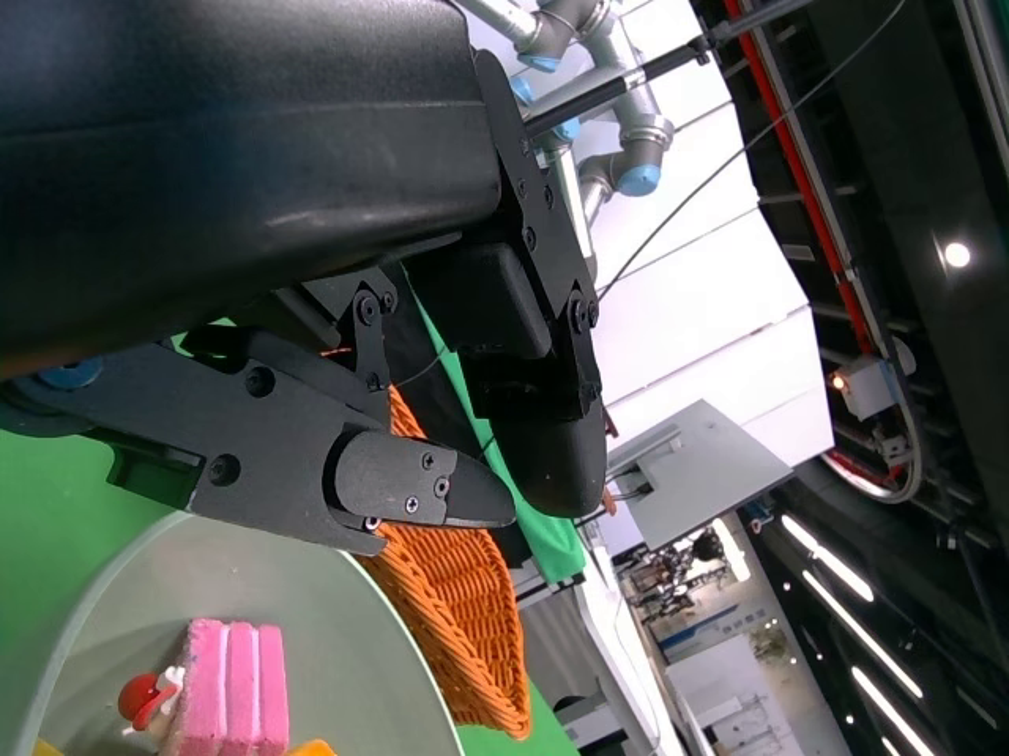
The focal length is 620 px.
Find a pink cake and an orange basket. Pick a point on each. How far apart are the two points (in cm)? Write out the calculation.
Pink cake: pixel (232, 700), depth ≈ 18.5 cm
Orange basket: pixel (446, 581), depth ≈ 50.3 cm
Gap in the image plane ≈ 7.4 cm
Depth gap = 50.3 − 18.5 = 31.8 cm
Distance = √(gap in the image plane² + depth gap²) = √(7.4² + 31.8²) = 32.6 cm
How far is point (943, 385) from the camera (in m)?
4.42
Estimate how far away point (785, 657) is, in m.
5.49
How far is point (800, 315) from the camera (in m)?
2.01
